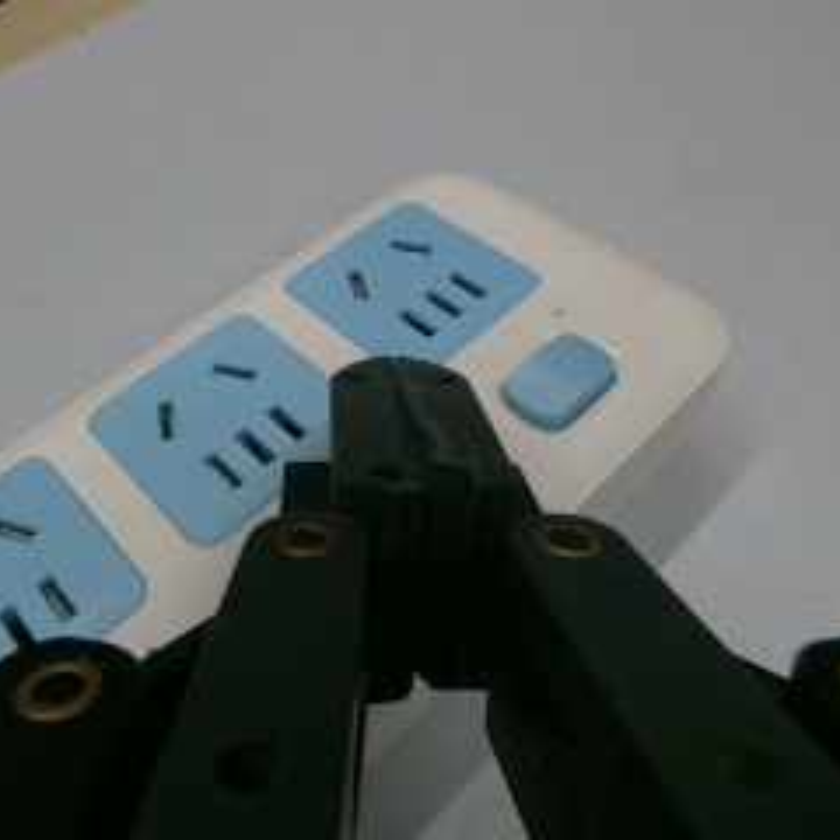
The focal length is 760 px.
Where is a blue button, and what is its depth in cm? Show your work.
Location: (558, 379)
Edges: (532, 353), (586, 407)
Apparent size = sqrt((586 - 532)^2 + (407 - 353)^2) = 76 px
True size: about 1.2 cm
Distance = focal length * true size / apparent size = 760 * 1.2 / 76 = 12.0 cm
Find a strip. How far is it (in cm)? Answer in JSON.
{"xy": [649, 323], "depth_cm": 12.6}
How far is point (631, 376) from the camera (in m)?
0.121
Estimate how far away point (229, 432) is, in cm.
11.9
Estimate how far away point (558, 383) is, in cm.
11.9
